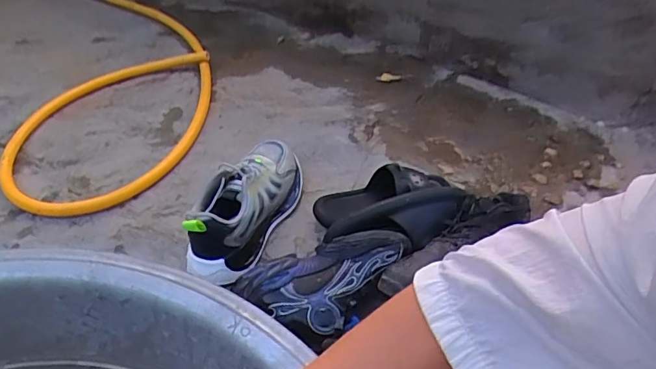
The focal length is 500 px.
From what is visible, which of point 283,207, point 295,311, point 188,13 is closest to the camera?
point 295,311

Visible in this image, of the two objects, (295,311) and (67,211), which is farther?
(67,211)

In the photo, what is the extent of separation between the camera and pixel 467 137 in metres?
1.022

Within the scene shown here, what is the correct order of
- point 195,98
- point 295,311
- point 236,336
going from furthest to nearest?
point 195,98 → point 295,311 → point 236,336

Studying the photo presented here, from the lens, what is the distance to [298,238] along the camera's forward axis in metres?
0.771

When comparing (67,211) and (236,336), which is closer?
(236,336)

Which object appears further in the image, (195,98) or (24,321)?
(195,98)

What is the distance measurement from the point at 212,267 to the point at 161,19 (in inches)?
37.11

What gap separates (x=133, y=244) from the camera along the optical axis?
760 mm

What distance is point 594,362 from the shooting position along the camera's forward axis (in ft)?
0.789

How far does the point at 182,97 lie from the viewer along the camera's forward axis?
1069mm

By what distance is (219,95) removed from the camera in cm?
107.7

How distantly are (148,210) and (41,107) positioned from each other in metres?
0.400

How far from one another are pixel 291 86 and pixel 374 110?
198 mm

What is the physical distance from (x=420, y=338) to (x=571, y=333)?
0.083 metres

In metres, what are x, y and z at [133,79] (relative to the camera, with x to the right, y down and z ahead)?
(-0.442, -0.238, 1.127)

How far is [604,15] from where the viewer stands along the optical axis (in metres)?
0.908

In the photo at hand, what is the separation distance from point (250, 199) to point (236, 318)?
304 millimetres

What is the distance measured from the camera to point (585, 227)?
0.873 ft

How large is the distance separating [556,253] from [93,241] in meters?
0.713

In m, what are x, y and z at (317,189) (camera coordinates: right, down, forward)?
(-0.018, 0.008, 0.865)

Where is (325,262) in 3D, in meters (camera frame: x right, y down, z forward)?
(-0.004, 0.100, 0.638)

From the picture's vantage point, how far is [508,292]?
0.276m
